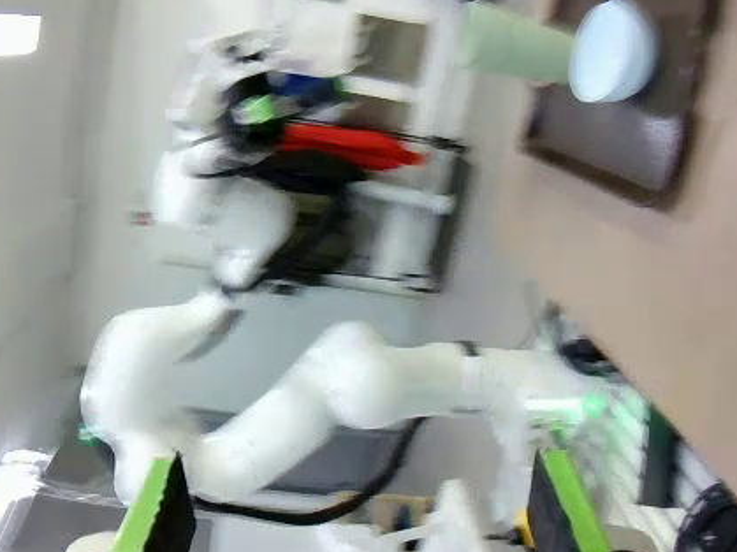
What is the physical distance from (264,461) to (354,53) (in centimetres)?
368.1

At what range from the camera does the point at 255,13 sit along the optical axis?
3955 millimetres

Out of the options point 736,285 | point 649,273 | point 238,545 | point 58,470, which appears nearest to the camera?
point 736,285

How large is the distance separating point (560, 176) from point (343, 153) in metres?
3.337

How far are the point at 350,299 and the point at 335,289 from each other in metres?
0.138

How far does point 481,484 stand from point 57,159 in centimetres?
304.9

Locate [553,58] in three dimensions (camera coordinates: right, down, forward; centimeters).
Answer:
(23.0, -27.0, 74.1)

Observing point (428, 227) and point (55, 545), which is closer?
point (55, 545)

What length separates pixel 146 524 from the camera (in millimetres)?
106

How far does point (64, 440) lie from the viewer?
153.19 inches

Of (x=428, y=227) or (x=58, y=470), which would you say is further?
(x=428, y=227)

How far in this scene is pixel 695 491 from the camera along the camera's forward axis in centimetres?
64.5

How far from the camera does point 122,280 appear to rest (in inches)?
173.30

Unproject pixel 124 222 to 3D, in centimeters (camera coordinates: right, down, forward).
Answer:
(-172.5, -38.6, 428.1)

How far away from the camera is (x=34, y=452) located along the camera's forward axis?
353.6cm

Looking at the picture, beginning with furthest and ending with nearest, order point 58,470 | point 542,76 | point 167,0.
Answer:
point 167,0 > point 58,470 > point 542,76

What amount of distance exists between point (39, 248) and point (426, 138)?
259.3cm

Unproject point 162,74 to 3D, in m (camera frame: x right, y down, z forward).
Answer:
(-1.381, -1.367, 4.016)

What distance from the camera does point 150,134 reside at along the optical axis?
412.7 centimetres

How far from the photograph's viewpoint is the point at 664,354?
545 mm

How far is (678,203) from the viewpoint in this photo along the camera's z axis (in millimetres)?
555

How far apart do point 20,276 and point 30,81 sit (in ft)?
3.511

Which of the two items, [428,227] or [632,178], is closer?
[632,178]
